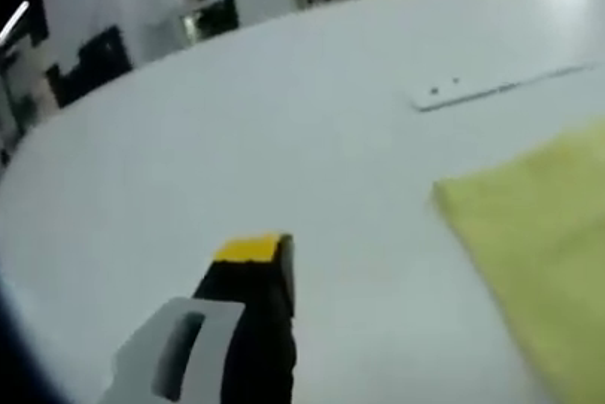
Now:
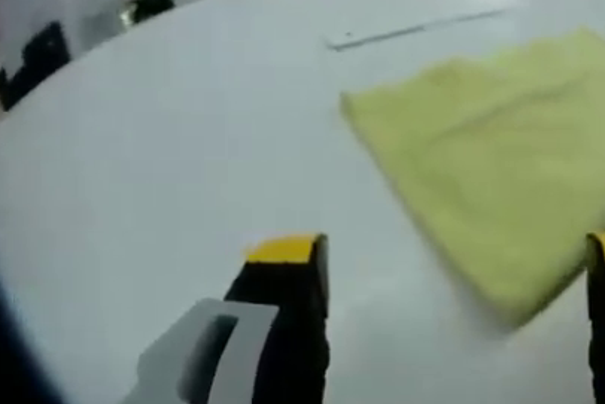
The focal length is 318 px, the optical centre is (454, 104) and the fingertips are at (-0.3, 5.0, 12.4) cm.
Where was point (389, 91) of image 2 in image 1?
[488, 181]
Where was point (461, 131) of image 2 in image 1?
[569, 242]
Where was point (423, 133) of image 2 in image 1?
[529, 243]
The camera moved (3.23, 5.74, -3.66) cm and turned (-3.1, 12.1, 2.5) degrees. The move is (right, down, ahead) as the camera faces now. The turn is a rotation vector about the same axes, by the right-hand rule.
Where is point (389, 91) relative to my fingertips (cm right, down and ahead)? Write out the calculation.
Match in image 1: (488, 181)
Lens distortion: small
Corrected for the turn = (488, 181) rotated by (3.1, -12.1, -2.5) degrees = (424, 163)
Parallax in y = 163 - 91 = 72 px
Pixels from centre = 163 - 104 = 59 px
Depth = (focal length * move down - pixels from centre * move ahead) / parallax = (318 * 5.74 - 59 * (-3.66)) / 72 = (1825.32 - (-215.94)) / 72 = 2041.26 / 72 = 28.4 cm
Right of the camera = (x - centre x) * depth / focal length = (389 - 454) * 28.4 / 318 = -5.8 cm
Down from the camera = (y - centre y) * depth / focal length = (91 - 104) * 28.4 / 318 = -1.2 cm
Offset = (right, down, depth) - fingertips = (-5.8, -1.2, 28.4) - (-0.3, 5.0, 12.4) = (-5.5, -6.2, 16.0) cm
Between the fingers? no
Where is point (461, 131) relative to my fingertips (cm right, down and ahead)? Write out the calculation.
Match in image 1: (569, 242)
Lens distortion: too large to triangulate
Depth by eye ~ 24.0 cm
Right of the camera = (x - centre x) * depth / focal length = (461 - 454) * 24.0 / 318 = 0.5 cm
Down from the camera = (y - centre y) * depth / focal length = (131 - 104) * 24.0 / 318 = 2.0 cm
Offset = (right, down, depth) - fingertips = (0.5, 2.0, 24.0) - (-0.3, 5.0, 12.4) = (0.8, -3.0, 11.6) cm
Between the fingers? no
